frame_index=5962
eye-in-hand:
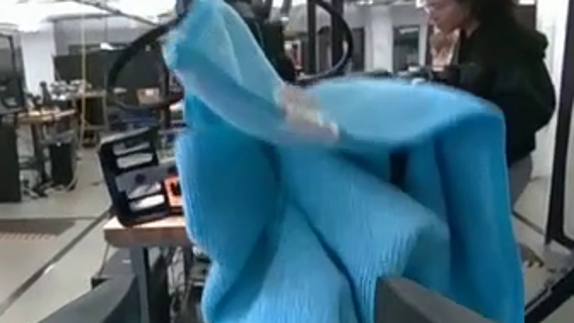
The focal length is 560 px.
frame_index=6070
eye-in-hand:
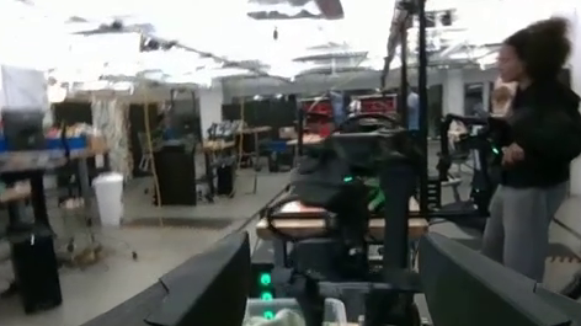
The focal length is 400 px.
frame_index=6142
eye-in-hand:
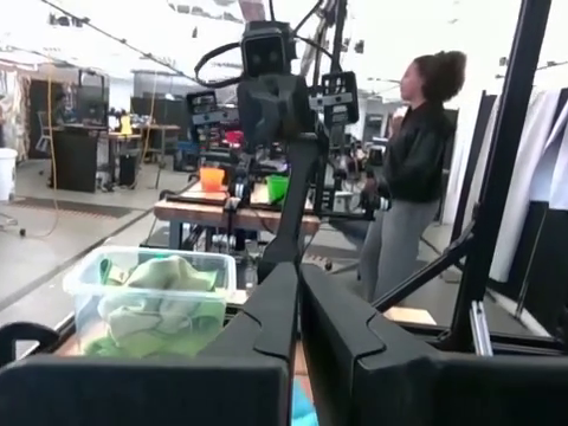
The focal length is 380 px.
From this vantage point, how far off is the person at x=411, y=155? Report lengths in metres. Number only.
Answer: 1.9
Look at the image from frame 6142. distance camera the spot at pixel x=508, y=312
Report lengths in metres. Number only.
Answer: 3.2
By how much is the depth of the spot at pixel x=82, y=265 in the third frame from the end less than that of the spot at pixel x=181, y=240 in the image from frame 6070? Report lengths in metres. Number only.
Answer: 0.7
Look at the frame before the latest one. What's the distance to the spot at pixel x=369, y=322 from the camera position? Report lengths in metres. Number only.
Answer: 0.4
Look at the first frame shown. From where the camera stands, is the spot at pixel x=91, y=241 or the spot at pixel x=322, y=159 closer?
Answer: spot at pixel x=322, y=159
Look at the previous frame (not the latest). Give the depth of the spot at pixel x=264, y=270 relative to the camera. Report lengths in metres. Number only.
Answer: 2.3
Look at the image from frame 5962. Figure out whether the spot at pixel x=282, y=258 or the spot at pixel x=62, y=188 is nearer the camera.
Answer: spot at pixel x=282, y=258
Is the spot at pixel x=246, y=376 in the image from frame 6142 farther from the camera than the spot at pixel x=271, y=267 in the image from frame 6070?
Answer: nope
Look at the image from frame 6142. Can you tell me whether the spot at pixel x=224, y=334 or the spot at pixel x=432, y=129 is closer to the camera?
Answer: spot at pixel x=224, y=334
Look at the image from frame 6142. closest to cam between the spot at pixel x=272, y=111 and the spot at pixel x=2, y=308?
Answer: spot at pixel x=272, y=111
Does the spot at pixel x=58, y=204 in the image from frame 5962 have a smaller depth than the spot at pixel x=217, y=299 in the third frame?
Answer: nope
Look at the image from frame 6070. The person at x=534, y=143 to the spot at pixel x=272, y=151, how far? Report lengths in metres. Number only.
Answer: 4.7
